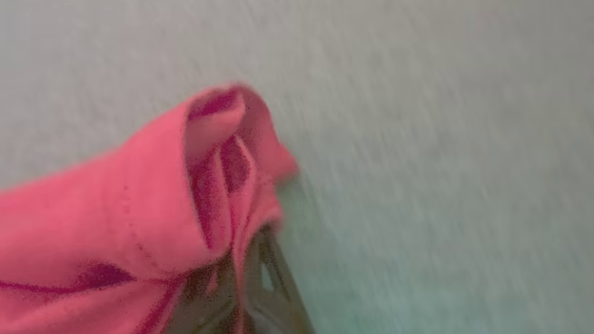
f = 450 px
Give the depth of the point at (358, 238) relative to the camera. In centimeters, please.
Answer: 14.9 cm
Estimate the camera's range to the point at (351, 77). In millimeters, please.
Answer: 189 mm
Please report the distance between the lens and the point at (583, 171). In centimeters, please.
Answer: 16.0 cm
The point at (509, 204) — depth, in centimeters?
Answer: 15.4 cm
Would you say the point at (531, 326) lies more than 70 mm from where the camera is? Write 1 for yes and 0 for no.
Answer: 1
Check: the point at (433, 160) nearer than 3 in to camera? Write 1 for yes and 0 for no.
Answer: 0
